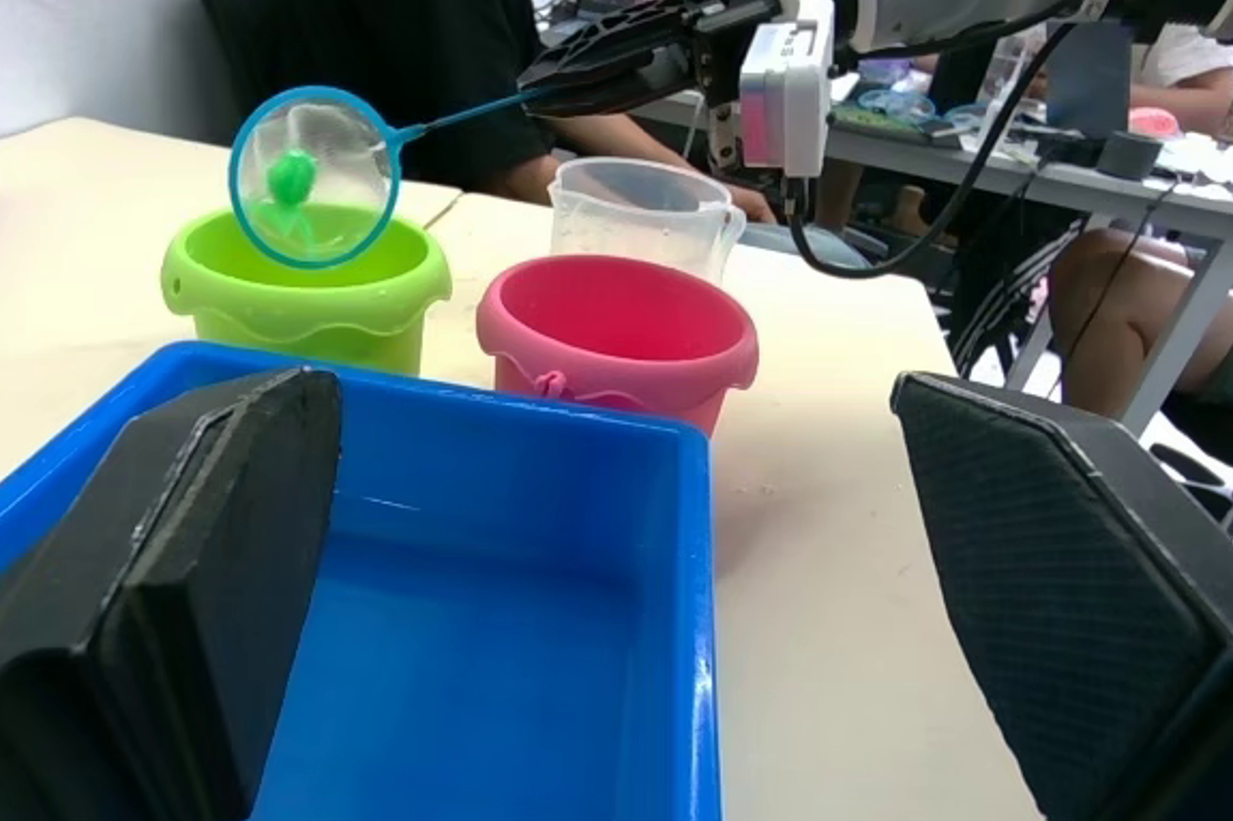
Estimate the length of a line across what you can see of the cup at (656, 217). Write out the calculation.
True size: about 10.5 cm
Edges: (552, 199), (740, 233)
Size in pixels = sqrt((740 - 552)^2 + (233 - 199)^2) = 191 px
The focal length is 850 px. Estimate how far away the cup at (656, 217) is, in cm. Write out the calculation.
Depth = focal length * true size / size in pixels = 850 * 10.5 / 191 = 46.7 cm
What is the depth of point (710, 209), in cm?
44.5
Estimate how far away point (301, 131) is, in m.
0.36
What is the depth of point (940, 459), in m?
0.09
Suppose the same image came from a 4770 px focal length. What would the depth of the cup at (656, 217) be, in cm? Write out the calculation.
Depth = focal length * true size / size in pixels = 4770 * 10.5 / 191 = 262.2 cm
